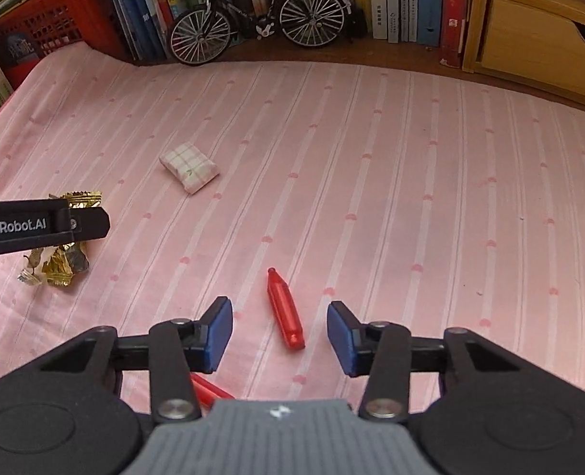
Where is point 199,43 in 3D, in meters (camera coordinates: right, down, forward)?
(-0.091, -0.189, 0.306)

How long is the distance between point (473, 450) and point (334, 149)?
0.22 meters

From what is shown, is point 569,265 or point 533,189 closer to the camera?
point 569,265

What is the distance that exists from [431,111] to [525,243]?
0.12 metres

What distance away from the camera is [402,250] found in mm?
197

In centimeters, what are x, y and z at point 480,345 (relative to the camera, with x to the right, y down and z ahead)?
(4.8, 2.8, 7.9)

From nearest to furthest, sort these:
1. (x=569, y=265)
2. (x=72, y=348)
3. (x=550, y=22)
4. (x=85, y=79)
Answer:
(x=72, y=348) → (x=569, y=265) → (x=550, y=22) → (x=85, y=79)

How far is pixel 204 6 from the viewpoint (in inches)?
10.81

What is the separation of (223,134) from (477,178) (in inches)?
7.37

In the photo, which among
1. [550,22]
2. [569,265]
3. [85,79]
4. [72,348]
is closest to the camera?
[72,348]

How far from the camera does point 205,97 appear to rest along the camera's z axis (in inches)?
11.57

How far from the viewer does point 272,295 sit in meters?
0.19

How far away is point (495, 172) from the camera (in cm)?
21.4

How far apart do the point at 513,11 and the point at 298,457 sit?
31.9 cm

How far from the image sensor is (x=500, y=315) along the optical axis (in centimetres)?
16.9

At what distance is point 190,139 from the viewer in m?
0.27

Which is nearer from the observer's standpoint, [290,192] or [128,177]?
[290,192]

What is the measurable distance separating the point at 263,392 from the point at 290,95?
0.733ft

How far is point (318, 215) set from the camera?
0.709ft

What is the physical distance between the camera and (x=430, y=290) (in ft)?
0.60

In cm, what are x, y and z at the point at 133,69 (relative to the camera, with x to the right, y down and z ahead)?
(-17.9, -18.8, 34.3)

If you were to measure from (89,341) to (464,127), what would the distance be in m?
0.26

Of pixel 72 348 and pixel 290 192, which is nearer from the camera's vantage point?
pixel 72 348
